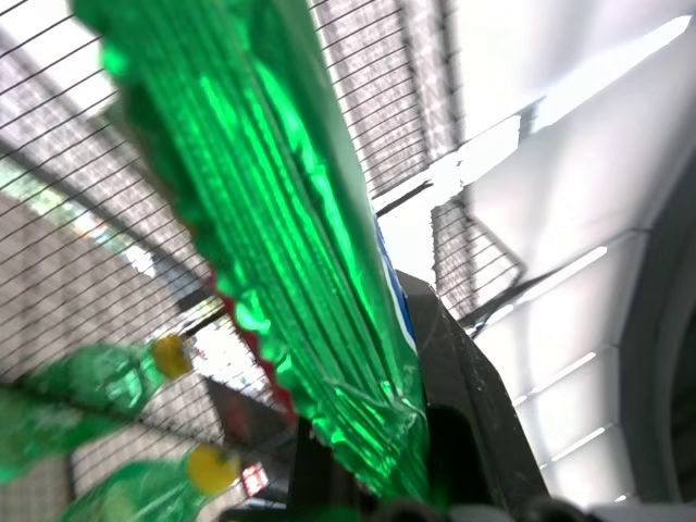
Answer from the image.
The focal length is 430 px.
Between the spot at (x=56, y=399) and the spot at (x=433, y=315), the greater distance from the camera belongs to the spot at (x=56, y=399).
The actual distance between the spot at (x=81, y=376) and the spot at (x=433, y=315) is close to 28.9 cm.
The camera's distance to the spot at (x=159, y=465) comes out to 26.3 cm.
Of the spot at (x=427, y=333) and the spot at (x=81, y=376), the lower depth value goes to the spot at (x=427, y=333).
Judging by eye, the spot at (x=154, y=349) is 30.3 cm from the camera.
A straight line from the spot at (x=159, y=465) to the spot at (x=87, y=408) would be 6.2 cm long.
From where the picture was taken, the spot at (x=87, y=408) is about 27.4 cm away.
